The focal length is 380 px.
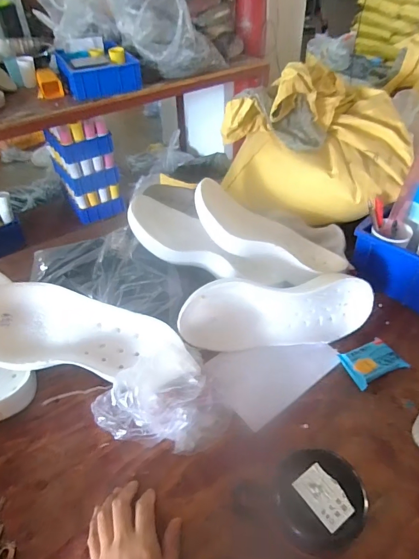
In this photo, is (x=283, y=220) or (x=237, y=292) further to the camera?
(x=283, y=220)

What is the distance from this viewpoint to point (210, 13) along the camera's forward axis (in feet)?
5.572

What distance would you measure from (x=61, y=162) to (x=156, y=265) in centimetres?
160.2

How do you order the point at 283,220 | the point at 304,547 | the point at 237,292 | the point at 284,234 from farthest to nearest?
the point at 283,220 → the point at 284,234 → the point at 237,292 → the point at 304,547

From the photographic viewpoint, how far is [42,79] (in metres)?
1.625

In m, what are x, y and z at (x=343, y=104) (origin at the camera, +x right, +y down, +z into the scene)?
(0.255, -0.335, 0.730)

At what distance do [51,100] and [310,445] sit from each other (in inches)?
58.78

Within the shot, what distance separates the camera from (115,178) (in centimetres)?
206.2

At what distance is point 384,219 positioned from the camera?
64.9cm

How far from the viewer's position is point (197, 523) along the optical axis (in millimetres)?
439

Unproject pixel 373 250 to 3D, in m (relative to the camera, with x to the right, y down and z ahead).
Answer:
(0.283, -0.050, 0.660)

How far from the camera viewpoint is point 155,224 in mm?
662

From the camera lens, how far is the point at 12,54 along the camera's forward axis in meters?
1.527

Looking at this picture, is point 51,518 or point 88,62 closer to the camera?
point 51,518

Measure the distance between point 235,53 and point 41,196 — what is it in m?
1.498

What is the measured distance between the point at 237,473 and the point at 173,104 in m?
2.615

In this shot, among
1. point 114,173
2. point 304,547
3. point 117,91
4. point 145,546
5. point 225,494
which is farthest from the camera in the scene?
point 114,173

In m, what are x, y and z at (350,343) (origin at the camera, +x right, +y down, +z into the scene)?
(0.229, 0.104, 0.621)

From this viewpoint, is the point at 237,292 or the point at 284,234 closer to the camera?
the point at 237,292

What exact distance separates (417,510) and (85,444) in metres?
0.406

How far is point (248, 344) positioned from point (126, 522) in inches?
11.48

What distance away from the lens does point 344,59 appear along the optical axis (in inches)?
73.27

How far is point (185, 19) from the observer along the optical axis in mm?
1423
